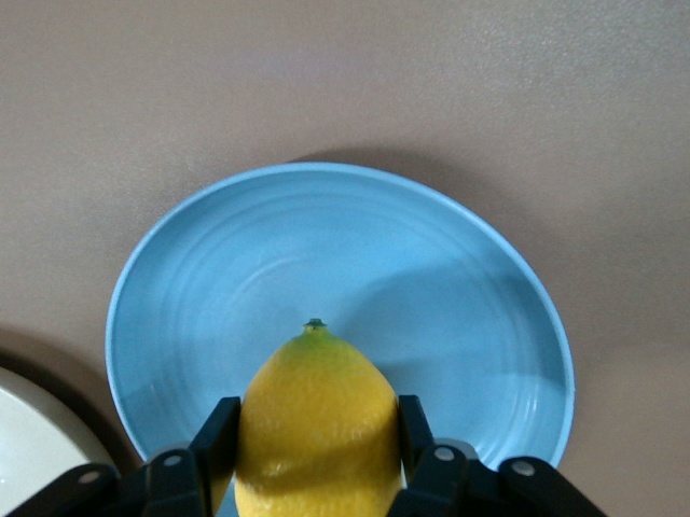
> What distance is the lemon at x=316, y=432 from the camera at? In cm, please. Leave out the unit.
12.5
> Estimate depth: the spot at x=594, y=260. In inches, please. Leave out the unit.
6.5
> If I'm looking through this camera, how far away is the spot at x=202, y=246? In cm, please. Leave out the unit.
17.6
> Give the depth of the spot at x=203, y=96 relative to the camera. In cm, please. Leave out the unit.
17.4
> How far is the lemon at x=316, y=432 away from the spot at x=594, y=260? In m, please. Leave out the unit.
0.127
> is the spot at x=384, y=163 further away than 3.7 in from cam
yes
